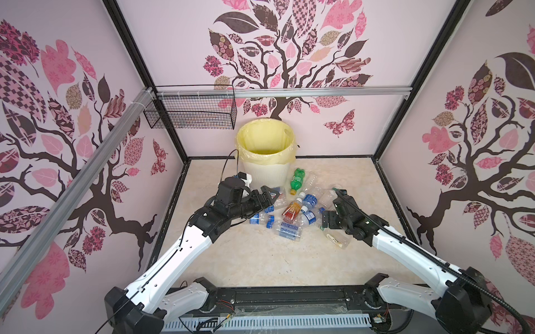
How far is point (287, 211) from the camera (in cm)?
93.7
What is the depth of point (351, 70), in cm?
89.6
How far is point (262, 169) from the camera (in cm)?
98.2
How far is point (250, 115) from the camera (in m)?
1.065
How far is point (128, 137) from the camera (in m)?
0.787
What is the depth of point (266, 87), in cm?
94.8
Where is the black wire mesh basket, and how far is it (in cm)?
(154, 122), 90.0 cm
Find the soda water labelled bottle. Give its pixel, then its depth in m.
(289, 231), 0.874 m
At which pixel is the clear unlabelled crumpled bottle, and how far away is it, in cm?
(311, 183), 105.2 cm
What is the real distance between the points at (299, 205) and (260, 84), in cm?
59.6
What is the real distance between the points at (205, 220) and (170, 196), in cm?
72.8
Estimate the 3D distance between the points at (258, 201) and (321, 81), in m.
0.663
